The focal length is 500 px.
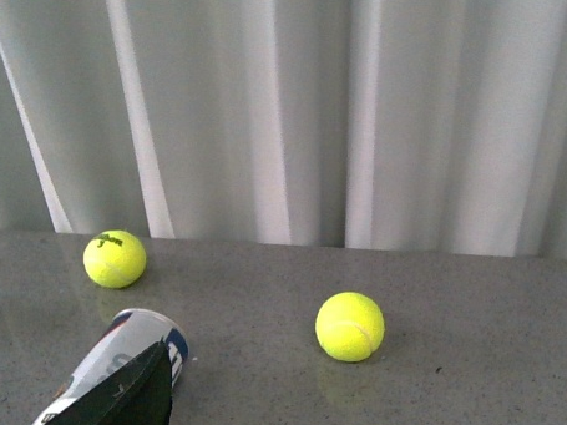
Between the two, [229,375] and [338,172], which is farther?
[338,172]

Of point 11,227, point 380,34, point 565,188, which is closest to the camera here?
point 380,34

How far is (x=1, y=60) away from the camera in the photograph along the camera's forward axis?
656 mm

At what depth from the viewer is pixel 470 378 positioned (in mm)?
460

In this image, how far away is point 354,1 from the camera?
558mm

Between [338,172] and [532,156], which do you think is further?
[338,172]

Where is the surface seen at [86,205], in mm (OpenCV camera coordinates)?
(-282, -9, 745)

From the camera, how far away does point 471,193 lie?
643 millimetres

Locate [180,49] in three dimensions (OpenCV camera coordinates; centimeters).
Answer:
(-12.2, -19.3, 61.8)

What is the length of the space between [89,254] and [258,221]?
0.752 ft

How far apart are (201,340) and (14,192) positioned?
42.2cm

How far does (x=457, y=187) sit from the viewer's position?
0.65 m

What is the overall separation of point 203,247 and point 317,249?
0.16 m

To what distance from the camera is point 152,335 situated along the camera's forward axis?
43.1cm

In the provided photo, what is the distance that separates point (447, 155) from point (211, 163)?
319 mm

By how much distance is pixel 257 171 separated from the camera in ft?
2.22

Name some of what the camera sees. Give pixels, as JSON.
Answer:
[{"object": "can", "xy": [119, 362]}]

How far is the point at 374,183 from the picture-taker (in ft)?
2.08
